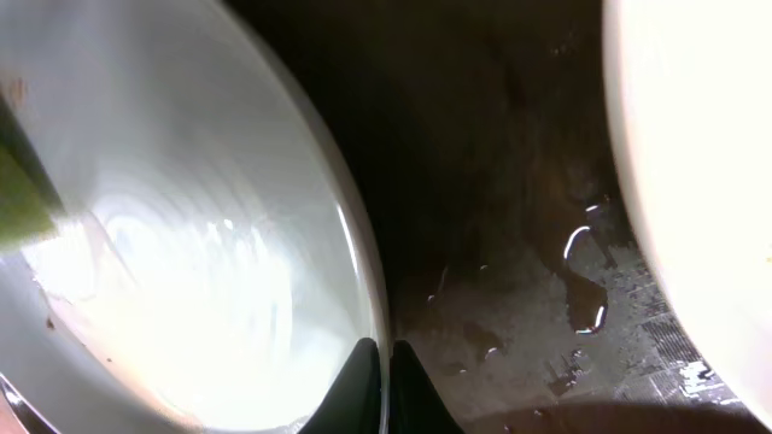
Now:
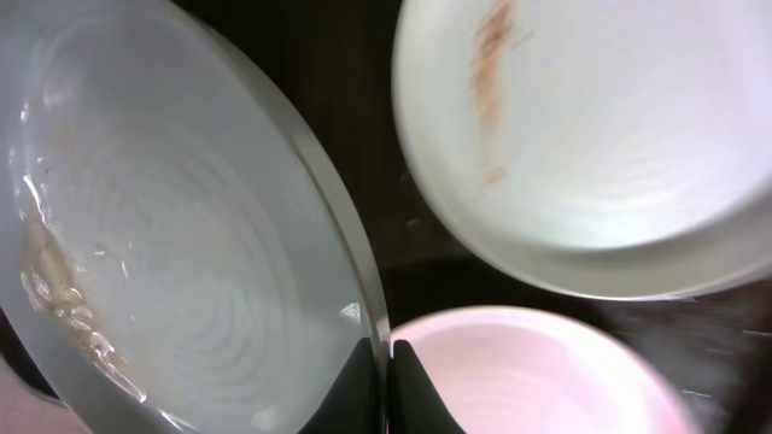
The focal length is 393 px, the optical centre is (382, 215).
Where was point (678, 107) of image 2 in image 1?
out of view
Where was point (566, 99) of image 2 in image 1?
out of view
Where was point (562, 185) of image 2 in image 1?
out of view
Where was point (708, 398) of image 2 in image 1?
out of view
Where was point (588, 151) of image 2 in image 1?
out of view
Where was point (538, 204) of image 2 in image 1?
out of view
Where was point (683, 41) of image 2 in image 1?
out of view
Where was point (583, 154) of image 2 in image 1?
out of view
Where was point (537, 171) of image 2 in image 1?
out of view
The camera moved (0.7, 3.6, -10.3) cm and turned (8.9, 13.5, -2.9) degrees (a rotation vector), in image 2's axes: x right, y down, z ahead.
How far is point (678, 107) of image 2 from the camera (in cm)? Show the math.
In image 1: out of view, so can't triangulate
Depth by eye ≈ 16.8 cm
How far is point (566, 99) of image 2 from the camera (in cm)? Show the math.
In image 1: out of view, so can't triangulate
Depth by eye ≈ 17.4 cm
